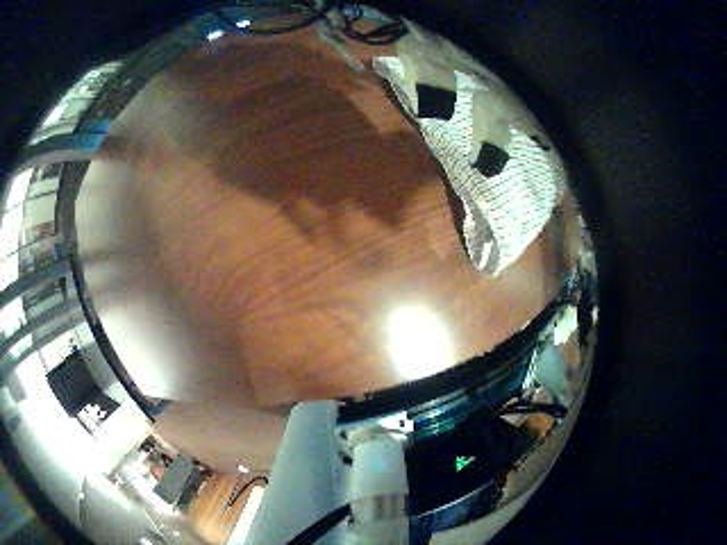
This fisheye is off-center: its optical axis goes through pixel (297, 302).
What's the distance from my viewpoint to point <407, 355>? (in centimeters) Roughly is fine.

13 centimeters

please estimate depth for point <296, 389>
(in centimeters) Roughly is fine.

17 centimeters

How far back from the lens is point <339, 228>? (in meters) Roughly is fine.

0.11 meters

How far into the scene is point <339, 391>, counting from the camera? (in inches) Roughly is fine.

6 inches

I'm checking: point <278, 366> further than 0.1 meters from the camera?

yes

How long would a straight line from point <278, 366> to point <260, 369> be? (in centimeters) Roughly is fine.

2 centimeters

